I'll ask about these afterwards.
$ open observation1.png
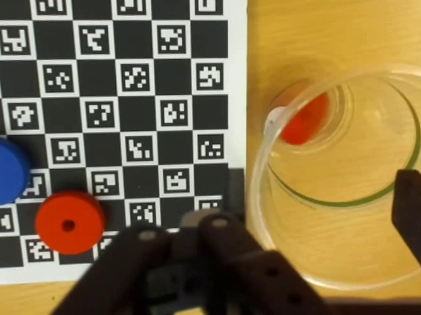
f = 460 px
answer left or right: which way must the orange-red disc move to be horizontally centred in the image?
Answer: Right.
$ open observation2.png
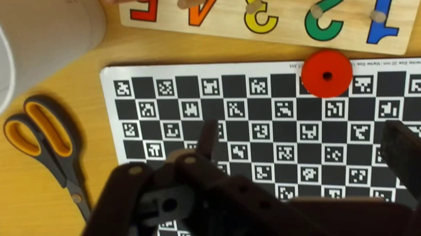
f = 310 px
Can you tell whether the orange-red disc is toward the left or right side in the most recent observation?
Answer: Right.
